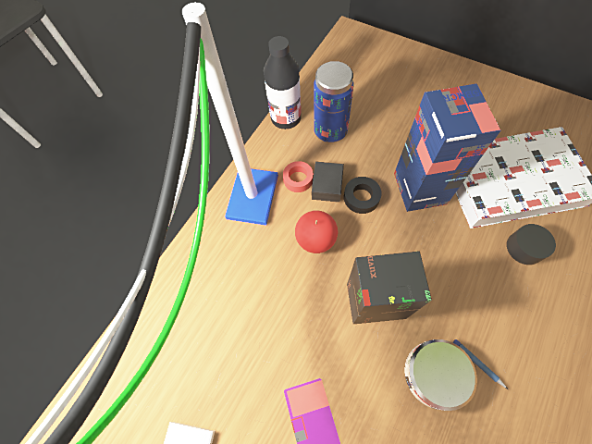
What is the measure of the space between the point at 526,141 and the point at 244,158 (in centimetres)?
46.7

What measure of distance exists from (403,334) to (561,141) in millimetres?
419

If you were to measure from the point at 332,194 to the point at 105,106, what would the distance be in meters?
1.652

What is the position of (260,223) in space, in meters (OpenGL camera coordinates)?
(-0.058, -0.002, -0.596)

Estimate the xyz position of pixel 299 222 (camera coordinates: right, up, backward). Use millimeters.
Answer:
(5, -1, -546)

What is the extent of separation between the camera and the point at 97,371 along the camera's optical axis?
10.02 inches

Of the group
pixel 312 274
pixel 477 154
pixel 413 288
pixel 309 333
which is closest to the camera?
pixel 413 288

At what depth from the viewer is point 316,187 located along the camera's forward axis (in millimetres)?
593

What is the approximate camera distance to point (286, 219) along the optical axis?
1.981 feet

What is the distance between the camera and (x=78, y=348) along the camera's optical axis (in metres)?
1.326

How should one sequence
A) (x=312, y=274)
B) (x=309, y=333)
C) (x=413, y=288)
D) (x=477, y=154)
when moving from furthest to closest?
(x=312, y=274), (x=309, y=333), (x=477, y=154), (x=413, y=288)

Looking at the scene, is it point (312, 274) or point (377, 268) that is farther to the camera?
point (312, 274)

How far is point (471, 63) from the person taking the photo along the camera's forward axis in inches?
28.66

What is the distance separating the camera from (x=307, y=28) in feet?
6.454

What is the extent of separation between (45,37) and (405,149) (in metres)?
2.331

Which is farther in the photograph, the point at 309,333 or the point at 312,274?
the point at 312,274

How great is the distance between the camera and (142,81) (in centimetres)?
185.7

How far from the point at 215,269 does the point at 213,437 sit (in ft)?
0.753

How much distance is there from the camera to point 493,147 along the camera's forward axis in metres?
0.604

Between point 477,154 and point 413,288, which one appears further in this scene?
point 477,154

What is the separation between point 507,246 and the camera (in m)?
0.566

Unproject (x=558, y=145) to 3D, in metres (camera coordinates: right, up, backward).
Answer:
(0.432, 0.126, -0.600)

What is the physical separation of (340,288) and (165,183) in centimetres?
32.8
